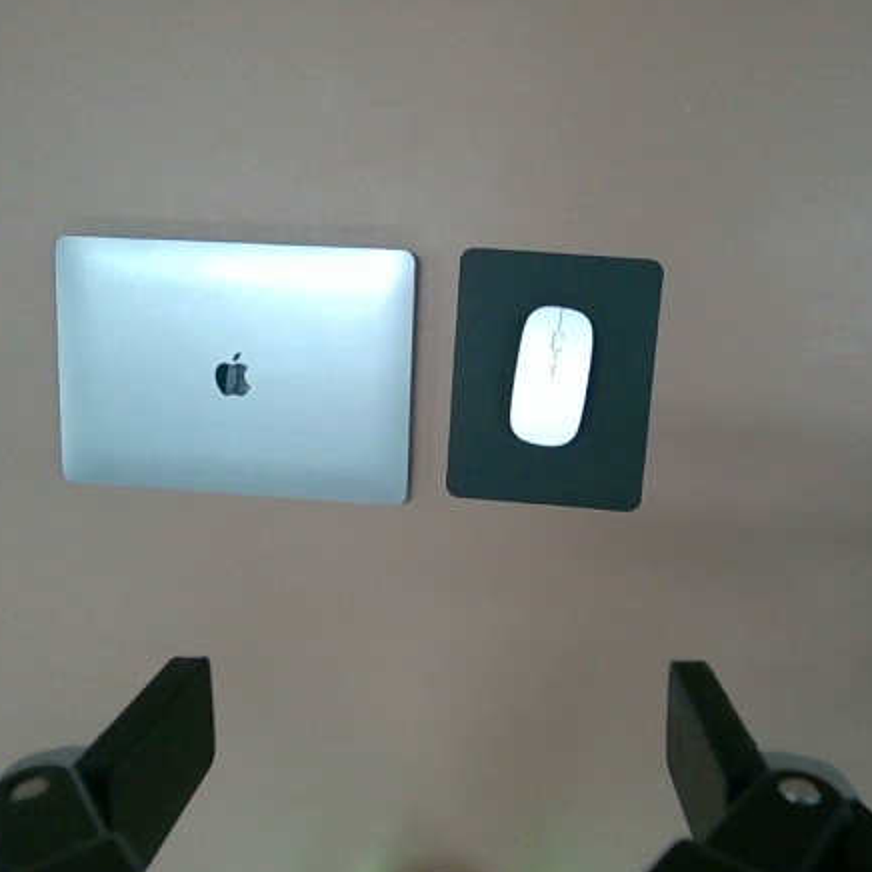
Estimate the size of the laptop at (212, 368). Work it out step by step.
True span ≈ 30.6 cm
Endpoints: (59, 362), (411, 377)
Apparent span = √((411 − 59)² + (377 − 362)²) = 352 px
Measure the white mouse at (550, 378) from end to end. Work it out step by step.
True span ≈ 11.3 cm
Endpoints: (539, 445), (563, 307)
Apparent span = √((563 − 539)² + (445 − 307)²) = 140 px
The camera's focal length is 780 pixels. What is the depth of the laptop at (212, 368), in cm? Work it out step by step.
Depth = focal length × true span ÷ apparent span = 780 × 30.6 ÷ 352 = 67.8 cm
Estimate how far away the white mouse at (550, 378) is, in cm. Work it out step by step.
Depth = focal length × true span ÷ apparent span = 780 × 11.3 ÷ 140 = 63.0 cm
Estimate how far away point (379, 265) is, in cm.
62.9
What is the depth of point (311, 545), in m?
0.676
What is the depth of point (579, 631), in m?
0.673
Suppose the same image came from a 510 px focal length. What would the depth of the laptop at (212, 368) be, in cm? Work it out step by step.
Depth = focal length × true span ÷ apparent span = 510 × 30.6 ÷ 352 = 44.3 cm
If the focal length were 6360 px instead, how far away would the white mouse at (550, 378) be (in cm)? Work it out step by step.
Depth = focal length × true span ÷ apparent span = 6360 × 11.3 ÷ 140 = 513.3 cm
